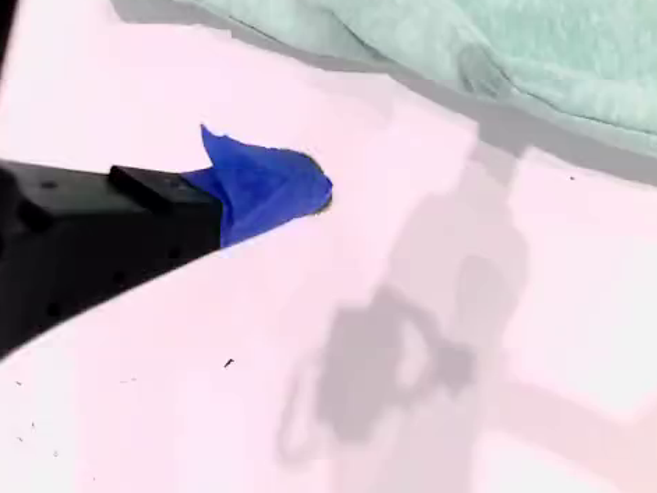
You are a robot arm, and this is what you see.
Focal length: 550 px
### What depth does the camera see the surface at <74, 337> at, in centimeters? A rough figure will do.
That's 26 centimeters.

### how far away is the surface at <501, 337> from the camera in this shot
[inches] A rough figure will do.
It's about 6 inches away.

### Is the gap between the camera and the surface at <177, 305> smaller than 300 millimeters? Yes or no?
yes

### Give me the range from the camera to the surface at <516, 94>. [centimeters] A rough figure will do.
13 centimeters from the camera.

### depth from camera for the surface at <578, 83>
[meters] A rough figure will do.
Maybe 0.13 meters.

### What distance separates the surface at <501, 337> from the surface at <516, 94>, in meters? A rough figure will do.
That's roughly 0.06 meters.

